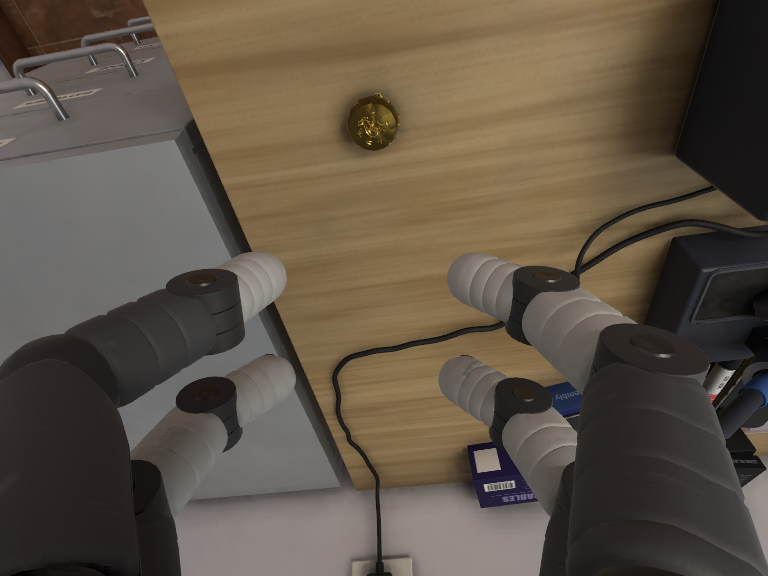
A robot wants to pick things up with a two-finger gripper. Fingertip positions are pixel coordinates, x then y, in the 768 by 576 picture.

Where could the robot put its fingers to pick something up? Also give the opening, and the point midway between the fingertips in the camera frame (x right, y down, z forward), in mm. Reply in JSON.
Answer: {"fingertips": [[332, 118], [414, 120]], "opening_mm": 57, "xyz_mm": [-7, -116, 294]}

